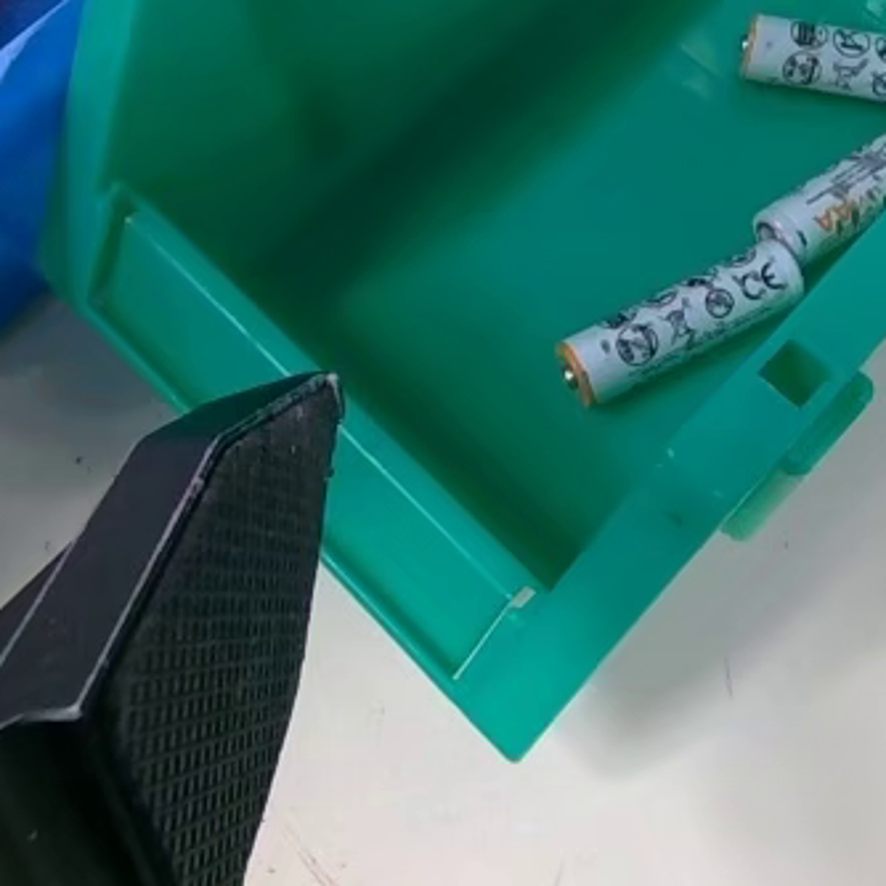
- Of right or left, which half of the picture contains the battery at (752, 287)? Return JSON.
- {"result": "right"}
- To centre the battery at (752, 287) in a zoomed-in view, which direction should the view window pan, right or left? Return JSON.
- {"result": "right"}
